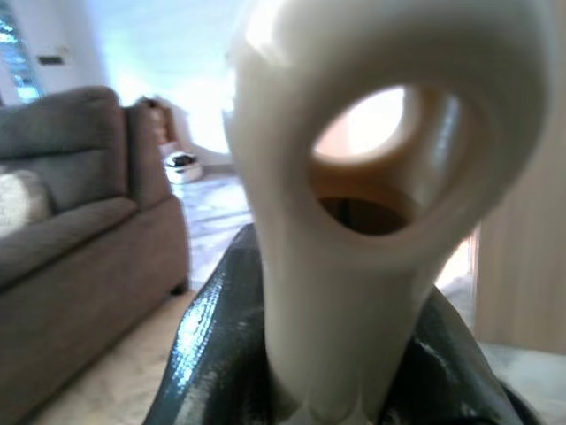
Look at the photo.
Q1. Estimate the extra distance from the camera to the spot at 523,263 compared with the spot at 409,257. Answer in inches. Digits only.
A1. 31.4

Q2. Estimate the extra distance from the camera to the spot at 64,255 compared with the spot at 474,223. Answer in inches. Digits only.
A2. 32.7

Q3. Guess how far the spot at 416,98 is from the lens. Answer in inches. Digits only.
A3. 2.4

